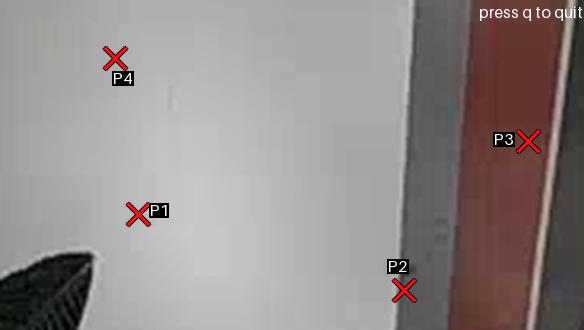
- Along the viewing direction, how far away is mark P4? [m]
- 0.32m
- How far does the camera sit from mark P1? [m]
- 0.36m
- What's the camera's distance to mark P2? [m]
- 2.38m
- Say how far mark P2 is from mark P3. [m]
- 0.94m
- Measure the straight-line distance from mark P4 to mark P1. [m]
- 0.08m
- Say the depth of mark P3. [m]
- 2.85m
